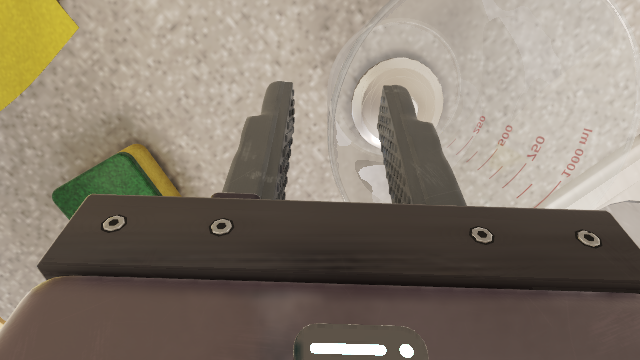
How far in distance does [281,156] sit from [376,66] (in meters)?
0.173

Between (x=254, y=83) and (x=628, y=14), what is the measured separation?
27.3cm

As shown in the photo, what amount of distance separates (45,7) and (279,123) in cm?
22.7

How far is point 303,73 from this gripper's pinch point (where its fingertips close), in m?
0.121

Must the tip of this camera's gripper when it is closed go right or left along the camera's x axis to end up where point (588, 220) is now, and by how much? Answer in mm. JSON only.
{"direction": "right", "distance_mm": 48}

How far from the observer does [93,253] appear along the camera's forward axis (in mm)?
67

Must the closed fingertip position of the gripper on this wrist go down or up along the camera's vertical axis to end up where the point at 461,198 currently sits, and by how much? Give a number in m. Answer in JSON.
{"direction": "down", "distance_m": 0.037}

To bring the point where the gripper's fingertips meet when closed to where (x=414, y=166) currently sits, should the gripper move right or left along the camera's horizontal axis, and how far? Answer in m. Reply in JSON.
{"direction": "right", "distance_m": 0.021}

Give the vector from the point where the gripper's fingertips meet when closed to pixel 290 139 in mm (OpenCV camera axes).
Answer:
(-19, 16, -14)

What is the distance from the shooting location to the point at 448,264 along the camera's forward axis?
67mm

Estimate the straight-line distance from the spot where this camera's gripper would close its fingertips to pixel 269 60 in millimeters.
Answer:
127

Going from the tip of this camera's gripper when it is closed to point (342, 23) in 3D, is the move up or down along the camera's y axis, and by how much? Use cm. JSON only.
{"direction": "up", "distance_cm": 7.7}

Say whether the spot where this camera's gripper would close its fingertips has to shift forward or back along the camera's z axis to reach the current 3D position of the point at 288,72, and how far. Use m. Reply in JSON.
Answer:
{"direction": "forward", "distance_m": 0.110}

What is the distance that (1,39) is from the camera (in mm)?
254

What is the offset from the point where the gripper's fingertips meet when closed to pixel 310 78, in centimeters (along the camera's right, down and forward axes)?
(-1.4, -4.2, 11.3)

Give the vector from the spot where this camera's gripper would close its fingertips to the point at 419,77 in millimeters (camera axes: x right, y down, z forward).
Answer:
(63, -40, 105)

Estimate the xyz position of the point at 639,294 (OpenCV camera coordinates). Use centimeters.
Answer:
(5.5, 2.0, 6.5)

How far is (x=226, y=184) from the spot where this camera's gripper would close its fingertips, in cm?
7.5

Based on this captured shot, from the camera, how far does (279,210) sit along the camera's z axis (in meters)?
0.077

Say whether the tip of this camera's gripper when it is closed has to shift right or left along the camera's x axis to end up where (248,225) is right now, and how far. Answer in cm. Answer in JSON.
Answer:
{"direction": "left", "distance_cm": 2.1}
